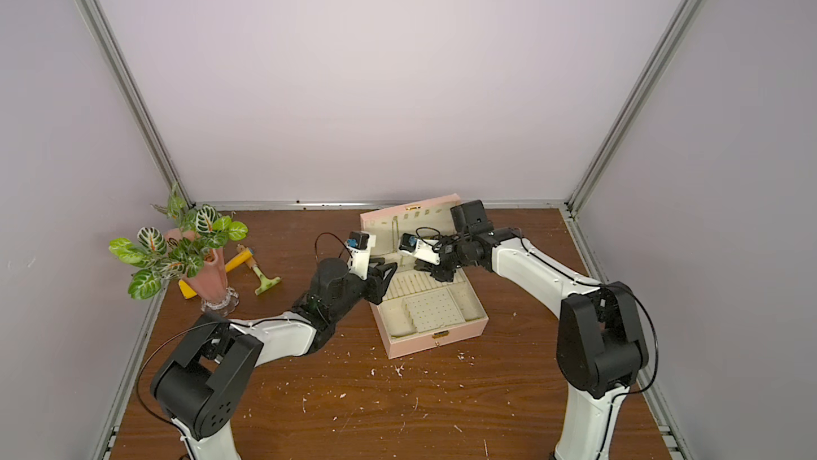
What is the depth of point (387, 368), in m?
0.914
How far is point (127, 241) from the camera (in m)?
0.768
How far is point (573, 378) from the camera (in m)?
0.546
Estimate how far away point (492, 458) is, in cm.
79.7
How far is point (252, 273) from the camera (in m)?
1.078
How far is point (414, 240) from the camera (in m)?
0.829
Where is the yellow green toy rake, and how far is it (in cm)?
(266, 282), 106.6 cm
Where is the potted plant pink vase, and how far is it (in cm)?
(190, 247), 87.1 cm
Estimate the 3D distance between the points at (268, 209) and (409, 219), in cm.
50.9
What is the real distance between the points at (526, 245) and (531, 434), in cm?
41.6
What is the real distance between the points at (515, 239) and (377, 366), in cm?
42.4
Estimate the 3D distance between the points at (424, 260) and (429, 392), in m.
0.287
